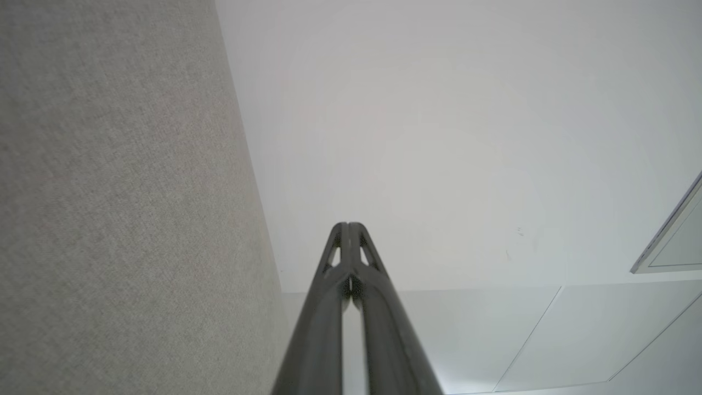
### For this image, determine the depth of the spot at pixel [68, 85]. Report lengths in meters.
Approx. 0.135 meters.

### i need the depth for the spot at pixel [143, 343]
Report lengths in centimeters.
Approx. 17.9 centimeters.

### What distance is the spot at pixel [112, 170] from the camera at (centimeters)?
Approx. 16.0 centimeters.

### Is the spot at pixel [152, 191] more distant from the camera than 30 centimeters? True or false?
False.

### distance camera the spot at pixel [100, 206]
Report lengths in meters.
Approx. 0.151 meters.

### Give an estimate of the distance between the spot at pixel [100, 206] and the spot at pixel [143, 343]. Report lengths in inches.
Approx. 4.0 inches.

